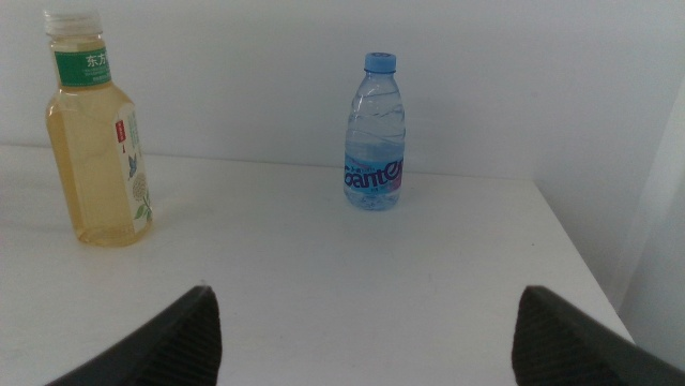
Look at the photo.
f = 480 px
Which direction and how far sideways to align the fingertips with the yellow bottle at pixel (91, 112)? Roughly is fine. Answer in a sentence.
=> In the left-right direction, the yellow bottle at pixel (91, 112) is displaced from the claw by 21 cm left.
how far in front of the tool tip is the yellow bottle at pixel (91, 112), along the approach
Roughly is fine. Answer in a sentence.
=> The approach-axis offset between the TCP and the yellow bottle at pixel (91, 112) is 29 cm.
